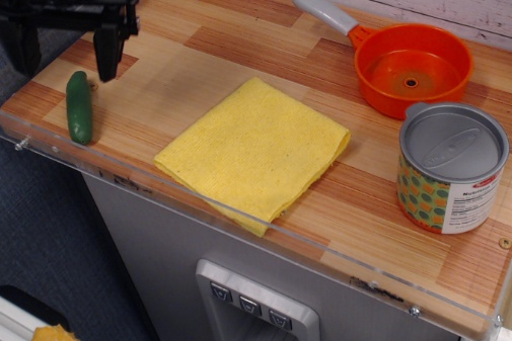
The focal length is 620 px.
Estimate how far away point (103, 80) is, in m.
0.439
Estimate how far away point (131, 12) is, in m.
0.414
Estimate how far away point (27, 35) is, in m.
0.426
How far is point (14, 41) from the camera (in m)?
0.412
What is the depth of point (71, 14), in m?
0.416
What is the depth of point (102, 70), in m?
0.432
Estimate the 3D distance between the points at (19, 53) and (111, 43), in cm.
6.3
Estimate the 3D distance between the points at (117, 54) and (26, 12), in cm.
6.3
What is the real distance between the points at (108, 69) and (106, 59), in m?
0.009
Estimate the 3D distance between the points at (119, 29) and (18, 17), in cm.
6.4
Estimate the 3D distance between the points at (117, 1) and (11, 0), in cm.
7.1
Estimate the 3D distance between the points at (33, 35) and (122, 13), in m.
0.071
